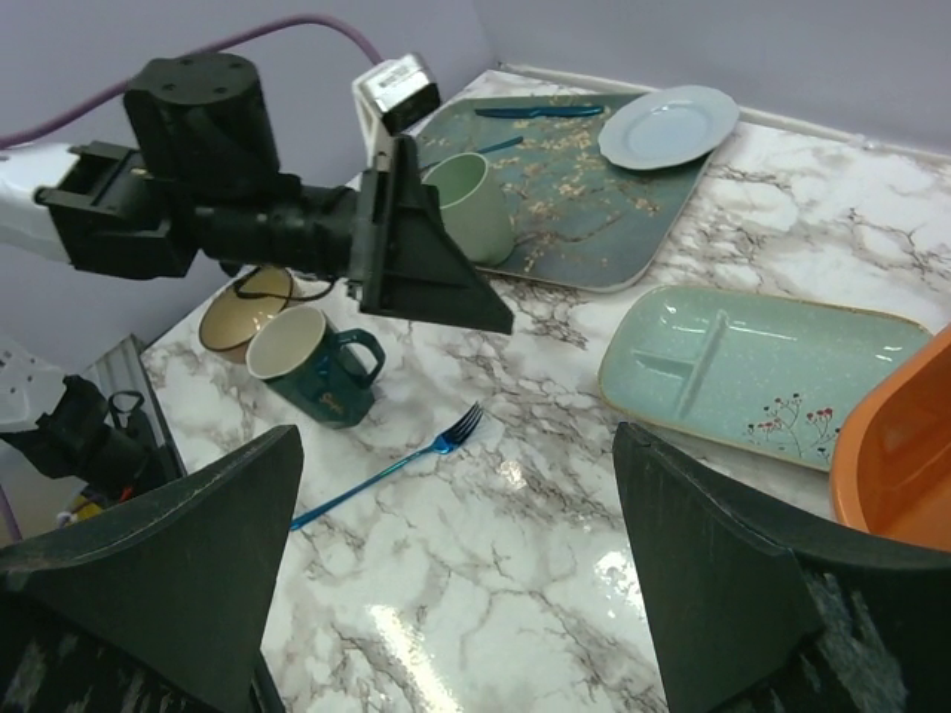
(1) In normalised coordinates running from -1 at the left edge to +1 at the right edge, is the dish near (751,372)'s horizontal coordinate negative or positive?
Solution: positive
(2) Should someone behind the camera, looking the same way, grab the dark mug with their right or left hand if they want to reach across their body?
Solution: right
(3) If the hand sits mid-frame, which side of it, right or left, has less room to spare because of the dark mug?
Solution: left
